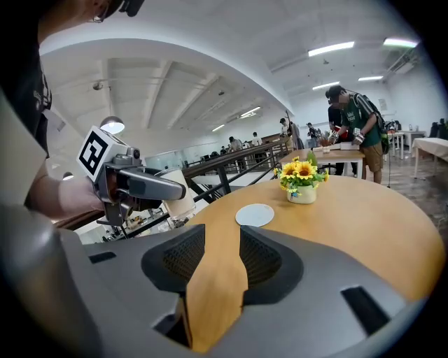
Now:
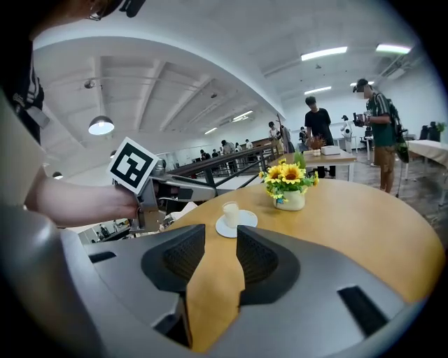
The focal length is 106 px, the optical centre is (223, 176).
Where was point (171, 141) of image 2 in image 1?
[179, 139]
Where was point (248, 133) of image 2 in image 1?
[256, 130]
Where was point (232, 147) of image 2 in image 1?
[240, 144]
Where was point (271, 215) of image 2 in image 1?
[286, 208]
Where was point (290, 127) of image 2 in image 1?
[298, 123]
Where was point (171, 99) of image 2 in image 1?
[179, 98]
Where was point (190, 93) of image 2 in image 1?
[198, 91]
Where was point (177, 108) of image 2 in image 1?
[184, 107]
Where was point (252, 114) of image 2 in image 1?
[259, 110]
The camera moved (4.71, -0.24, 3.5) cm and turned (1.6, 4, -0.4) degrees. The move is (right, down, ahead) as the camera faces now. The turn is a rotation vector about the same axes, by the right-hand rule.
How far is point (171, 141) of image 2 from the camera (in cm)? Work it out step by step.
Match in image 1: (179, 139)
Lens distortion: small
Corrected for the turn = (179, 139) rotated by (-1.6, -4, 0.4) degrees = (171, 141)
Parallax in x = 171 - 171 = 0 px, too small to triangulate
Depth by eye ≈ 581.2 cm
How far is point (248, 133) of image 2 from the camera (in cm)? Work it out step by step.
Match in image 1: (256, 130)
Lens distortion: small
Corrected for the turn = (256, 130) rotated by (-1.6, -4, 0.4) degrees = (248, 135)
Parallax in y = 135 - 133 = 2 px, too small to triangulate
Depth by eye ≈ 570.9 cm
